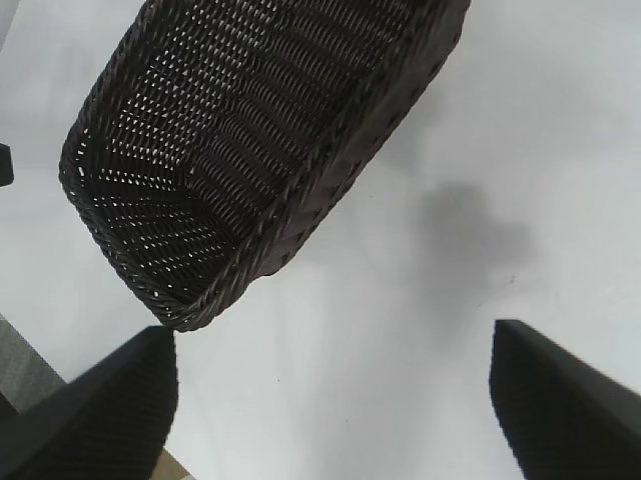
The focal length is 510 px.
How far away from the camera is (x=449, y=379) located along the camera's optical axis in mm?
315

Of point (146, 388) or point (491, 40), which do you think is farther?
point (491, 40)

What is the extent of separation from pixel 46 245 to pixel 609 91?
476 millimetres

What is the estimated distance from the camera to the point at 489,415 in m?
0.30

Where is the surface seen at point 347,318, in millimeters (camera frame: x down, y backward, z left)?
(61, -351, -16)

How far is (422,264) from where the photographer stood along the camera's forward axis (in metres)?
0.34

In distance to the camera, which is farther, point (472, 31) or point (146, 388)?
point (472, 31)

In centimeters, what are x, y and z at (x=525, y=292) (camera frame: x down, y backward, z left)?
(3.8, -30.8, -12.0)

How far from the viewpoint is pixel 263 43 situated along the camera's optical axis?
389mm

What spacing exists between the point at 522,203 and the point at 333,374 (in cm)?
16.5

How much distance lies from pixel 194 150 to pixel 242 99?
5.5 cm

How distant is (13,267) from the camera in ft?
1.63

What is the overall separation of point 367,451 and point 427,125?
219 mm

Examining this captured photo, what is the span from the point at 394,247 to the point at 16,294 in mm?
368

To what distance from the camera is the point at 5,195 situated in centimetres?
52.7

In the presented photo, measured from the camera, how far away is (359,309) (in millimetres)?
349

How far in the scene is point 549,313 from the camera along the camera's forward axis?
30.1cm

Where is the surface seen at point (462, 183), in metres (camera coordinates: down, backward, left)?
(-0.030, -0.337, -0.091)

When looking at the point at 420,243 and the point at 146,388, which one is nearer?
the point at 146,388

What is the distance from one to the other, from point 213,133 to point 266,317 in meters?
0.15

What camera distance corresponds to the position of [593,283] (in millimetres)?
297
